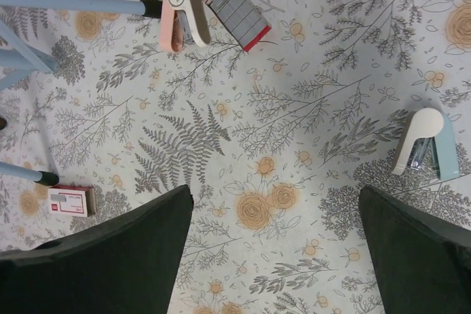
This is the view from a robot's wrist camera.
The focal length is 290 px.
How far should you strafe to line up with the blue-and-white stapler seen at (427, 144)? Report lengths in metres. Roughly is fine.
That's 0.14 m to the right.
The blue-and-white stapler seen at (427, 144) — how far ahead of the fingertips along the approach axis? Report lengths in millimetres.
Roughly 96 mm.
